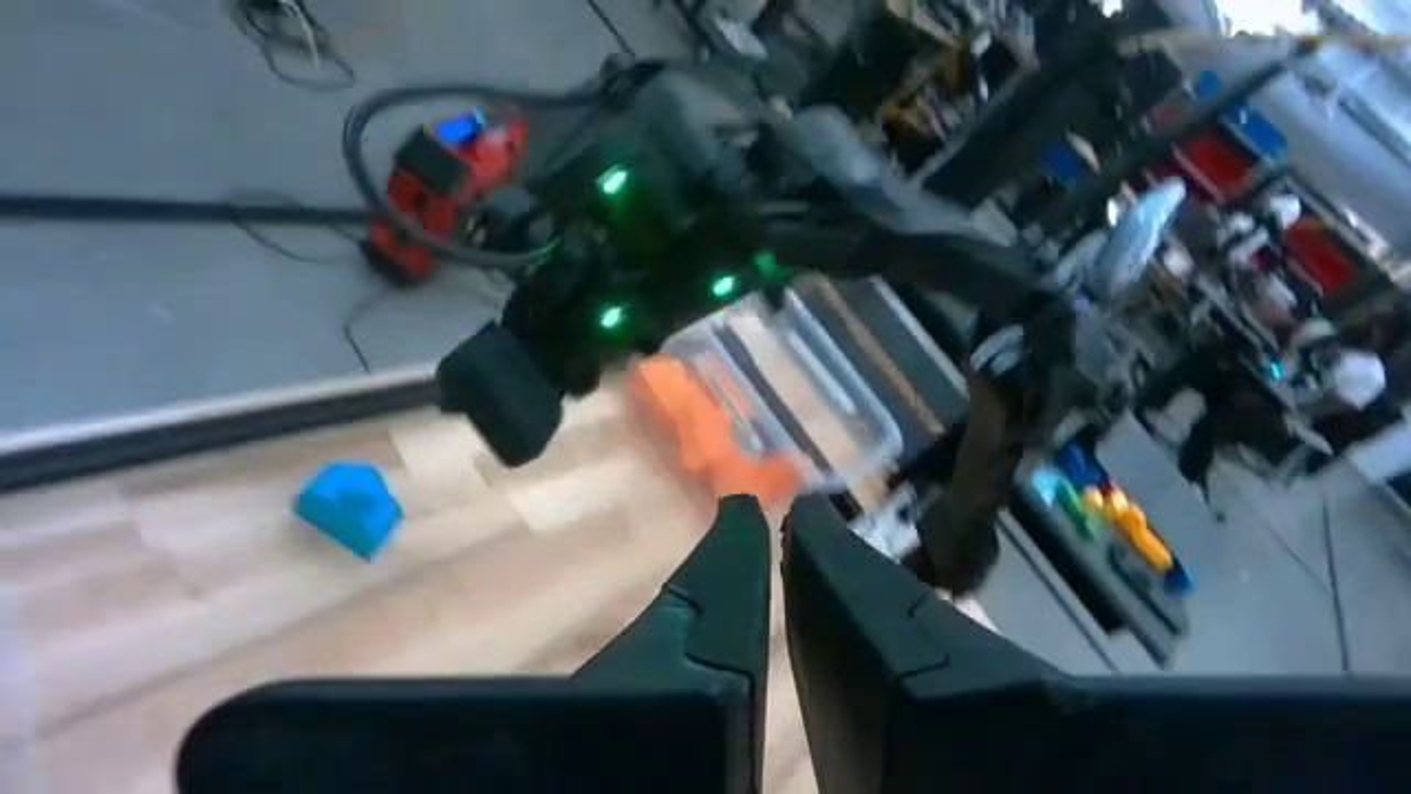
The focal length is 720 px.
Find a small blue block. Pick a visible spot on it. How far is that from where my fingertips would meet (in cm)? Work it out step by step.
Where the fingertips would meet: at (778, 529), depth ≈ 11.0 cm
Small blue block: at (345, 503), depth ≈ 47.1 cm
Ahead = object depth - fingertip depth = 47.1 - 11.0 = 36.1 cm
Right of the fingertips ≈ -25.3 cm
Down from the fingertips ≈ 4.7 cm
Total distance = sqrt(ahead^2 + right^2 + down^2) = sqrt(36.1^2 + (-25.3)^2 + 4.7^2) = 44.3 cm
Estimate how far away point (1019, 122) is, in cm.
105.8
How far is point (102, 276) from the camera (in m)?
1.39
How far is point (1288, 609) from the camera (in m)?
4.07
